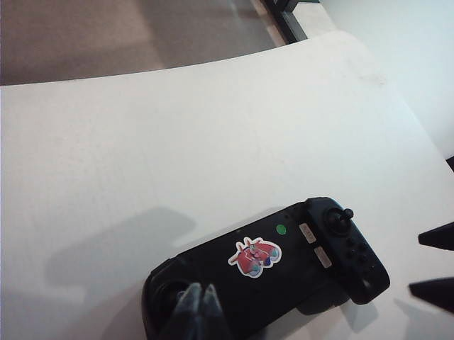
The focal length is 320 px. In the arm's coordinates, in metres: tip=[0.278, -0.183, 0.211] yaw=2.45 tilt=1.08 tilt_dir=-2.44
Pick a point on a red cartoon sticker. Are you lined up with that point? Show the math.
Red cartoon sticker: pixel (257, 254)
Going straight down, the gripper lands at: (139, 339)
Offset right in the picture ≈ 0.086 m
Offset up in the picture ≈ 0.066 m
Picture right, in the arm's axes = (cos(yaw), sin(yaw)) = (cos(2.45), sin(2.45)) = (-0.770, 0.638)
Picture up, in the arm's axes = (-sin(yaw), cos(yaw)) = (-0.638, -0.770)
Move = offset right * picture right + offset up * picture up = 0.086 * (-0.770, 0.638) + 0.066 * (-0.638, -0.770) = (-0.108, 0.004) m
Goal = tip + move = (0.278, -0.183) + (-0.108, 0.004) = (0.170, -0.179) m
Distance to move = sqrt((-0.108)^2 + 0.004^2) = 0.108 m
Lined up (within 0.02 m)? 0.108 >= 0.02, so no
